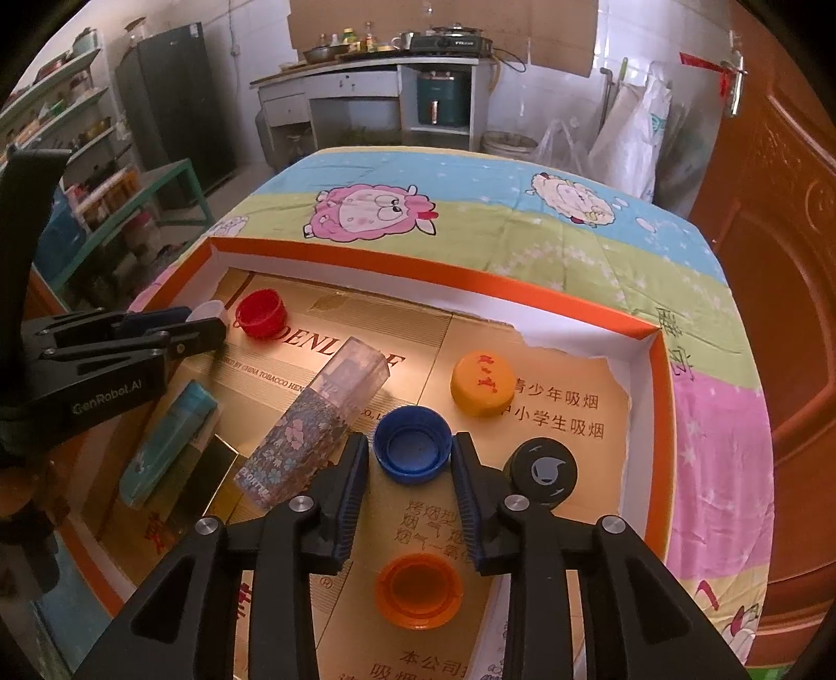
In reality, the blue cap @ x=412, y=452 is 0.031 m wide.
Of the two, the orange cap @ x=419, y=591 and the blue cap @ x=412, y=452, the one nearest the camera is the orange cap.
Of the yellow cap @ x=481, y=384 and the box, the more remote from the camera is the box.
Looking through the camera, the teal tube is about 0.124 m away.
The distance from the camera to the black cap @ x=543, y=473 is 0.109 m.
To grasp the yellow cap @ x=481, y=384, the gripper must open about 0.029 m.
